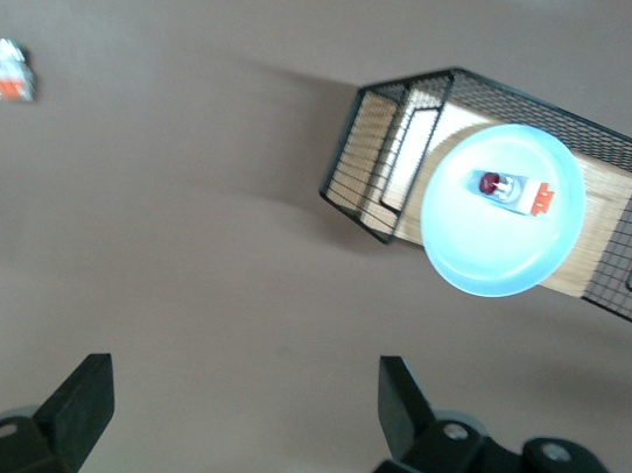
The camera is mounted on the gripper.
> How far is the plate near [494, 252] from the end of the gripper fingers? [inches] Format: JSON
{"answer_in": 16.7}
